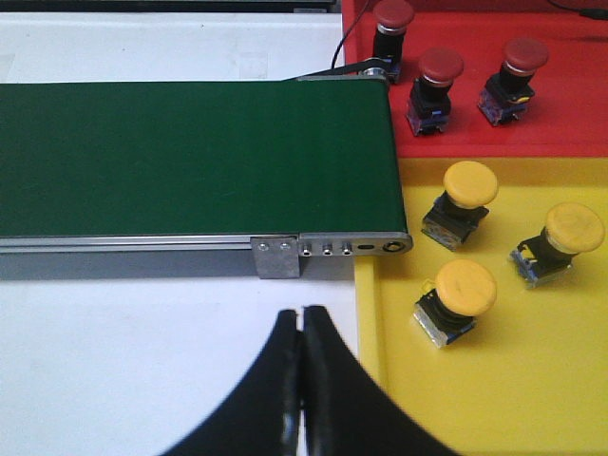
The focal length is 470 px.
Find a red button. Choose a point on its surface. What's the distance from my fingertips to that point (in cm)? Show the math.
Where the fingertips would meet: at (312, 345), depth ~ 11.7 cm
Red button: at (389, 18), depth ~ 43.1 cm
Ahead = object depth - fingertip depth = 43.1 - 11.7 = 31.4 cm
Right of the fingertips ~ 7.9 cm
Down from the fingertips ~ -21.4 cm
Total distance = sqrt(ahead**2 + right**2 + down**2) = sqrt(31.4**2 + 7.9**2 + (-21.4)**2) = 38.8 cm
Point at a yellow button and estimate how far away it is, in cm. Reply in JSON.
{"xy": [465, 285], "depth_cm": 29.7}
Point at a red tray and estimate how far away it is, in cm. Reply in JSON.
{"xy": [564, 123], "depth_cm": 46.0}
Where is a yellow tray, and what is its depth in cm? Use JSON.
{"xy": [518, 387], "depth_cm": 33.7}
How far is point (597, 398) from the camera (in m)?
0.332
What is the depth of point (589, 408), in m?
0.329
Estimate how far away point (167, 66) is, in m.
0.516
